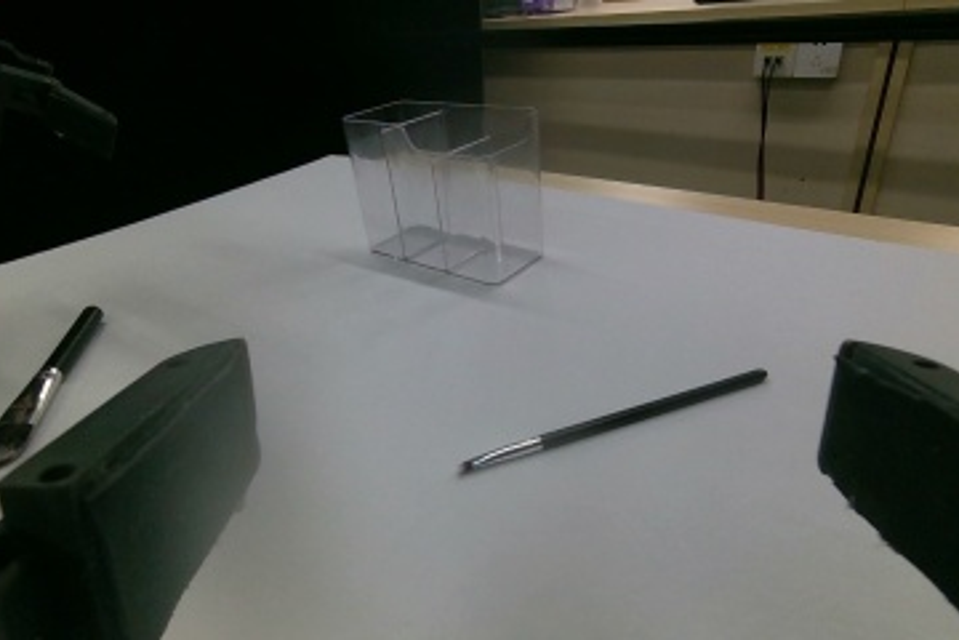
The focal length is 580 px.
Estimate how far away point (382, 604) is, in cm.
19.2
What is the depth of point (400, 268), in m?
0.419
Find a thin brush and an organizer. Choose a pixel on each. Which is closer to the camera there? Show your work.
Thin brush: pixel (3, 444), depth ≈ 26.9 cm
Organizer: pixel (435, 228), depth ≈ 38.4 cm
Comparison: 26.9 < 38.4
Closer: thin brush
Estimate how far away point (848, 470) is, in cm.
8.2
